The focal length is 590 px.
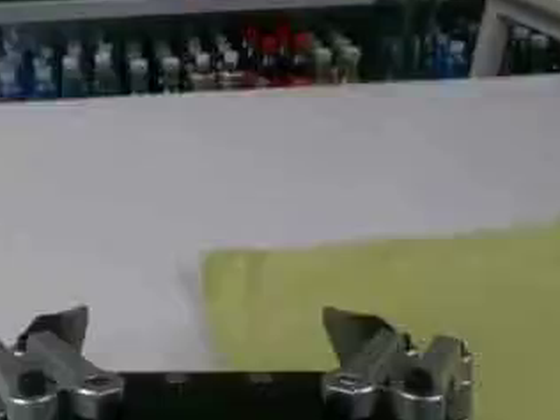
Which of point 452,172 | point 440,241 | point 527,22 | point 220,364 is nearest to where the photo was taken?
point 220,364

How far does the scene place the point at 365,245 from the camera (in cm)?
39.7

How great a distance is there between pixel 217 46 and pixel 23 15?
1.483 ft

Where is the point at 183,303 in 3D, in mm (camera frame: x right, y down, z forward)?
(-57, 54, 338)

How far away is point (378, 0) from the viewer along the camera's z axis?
52.74 inches

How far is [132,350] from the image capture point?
30.6 centimetres

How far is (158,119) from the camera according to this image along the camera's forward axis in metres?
0.532

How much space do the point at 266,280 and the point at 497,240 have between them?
158 millimetres

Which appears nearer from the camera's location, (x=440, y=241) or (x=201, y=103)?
(x=440, y=241)

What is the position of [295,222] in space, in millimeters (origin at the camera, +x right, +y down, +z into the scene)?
(8, 8, 418)

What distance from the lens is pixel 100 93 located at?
124.3 cm

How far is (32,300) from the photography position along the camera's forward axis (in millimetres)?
327

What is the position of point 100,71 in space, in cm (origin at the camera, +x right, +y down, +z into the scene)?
(-39.1, -30.1, 121.6)

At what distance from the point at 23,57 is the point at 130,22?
0.911 ft

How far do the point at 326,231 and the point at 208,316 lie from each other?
0.118 m

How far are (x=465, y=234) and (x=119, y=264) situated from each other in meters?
0.227

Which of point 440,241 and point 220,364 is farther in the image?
point 440,241

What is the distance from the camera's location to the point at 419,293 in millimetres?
361

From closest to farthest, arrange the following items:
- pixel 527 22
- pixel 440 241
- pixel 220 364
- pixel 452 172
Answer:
pixel 220 364 → pixel 440 241 → pixel 452 172 → pixel 527 22

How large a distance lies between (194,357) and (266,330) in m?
0.042

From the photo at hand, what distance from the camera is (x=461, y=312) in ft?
1.148

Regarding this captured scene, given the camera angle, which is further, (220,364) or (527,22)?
(527,22)

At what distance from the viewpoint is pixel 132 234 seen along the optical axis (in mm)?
387
